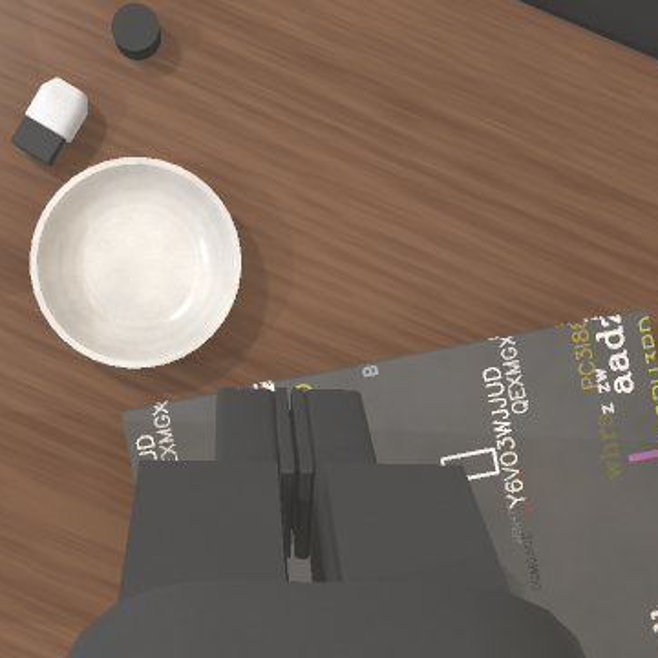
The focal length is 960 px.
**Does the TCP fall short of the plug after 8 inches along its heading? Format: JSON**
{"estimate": true}

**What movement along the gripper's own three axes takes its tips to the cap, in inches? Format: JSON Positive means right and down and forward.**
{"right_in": -2.1, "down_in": -1.0, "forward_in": 11.3}

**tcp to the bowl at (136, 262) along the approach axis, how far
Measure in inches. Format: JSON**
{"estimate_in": 9.9}

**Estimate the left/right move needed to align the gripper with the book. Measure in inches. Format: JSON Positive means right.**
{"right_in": 4.8}

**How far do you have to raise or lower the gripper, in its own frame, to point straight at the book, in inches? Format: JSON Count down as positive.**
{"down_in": 5.7}

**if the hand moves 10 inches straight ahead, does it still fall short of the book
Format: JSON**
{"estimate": false}

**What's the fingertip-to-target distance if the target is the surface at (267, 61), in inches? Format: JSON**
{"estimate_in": 11.7}

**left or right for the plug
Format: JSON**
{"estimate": "left"}

